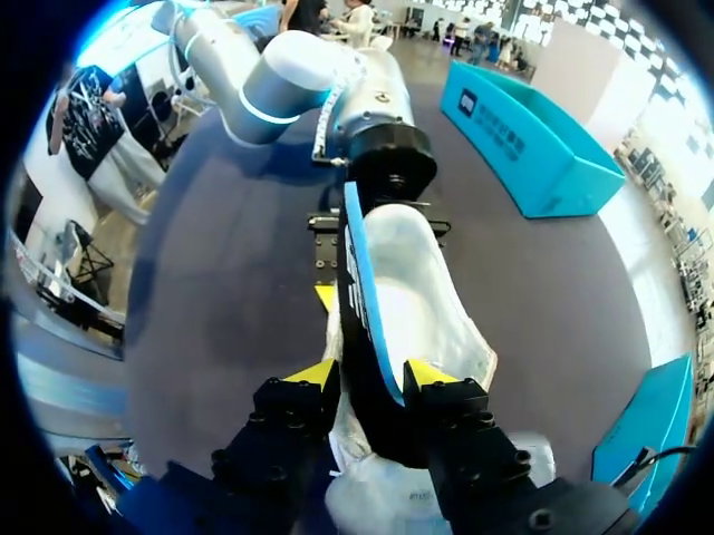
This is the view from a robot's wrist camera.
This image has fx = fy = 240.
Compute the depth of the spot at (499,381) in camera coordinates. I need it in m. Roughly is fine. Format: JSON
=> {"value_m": 0.21}
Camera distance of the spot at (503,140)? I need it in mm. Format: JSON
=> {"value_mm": 306}
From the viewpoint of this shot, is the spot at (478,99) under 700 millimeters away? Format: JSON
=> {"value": true}
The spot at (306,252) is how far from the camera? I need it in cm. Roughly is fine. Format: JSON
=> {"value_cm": 26}
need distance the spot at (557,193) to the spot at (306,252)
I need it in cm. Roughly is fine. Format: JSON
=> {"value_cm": 37}
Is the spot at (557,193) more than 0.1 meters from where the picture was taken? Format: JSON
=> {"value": true}
